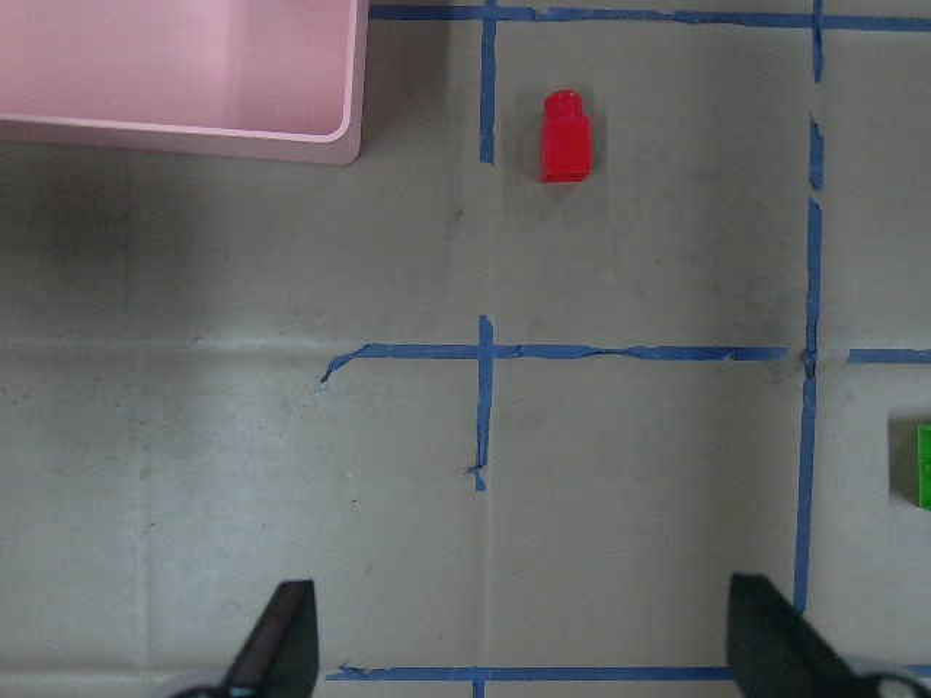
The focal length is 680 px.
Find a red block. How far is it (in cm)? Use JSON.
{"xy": [568, 127], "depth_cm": 45.3}
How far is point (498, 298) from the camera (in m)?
0.49
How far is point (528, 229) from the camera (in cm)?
48.6
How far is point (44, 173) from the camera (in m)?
0.48
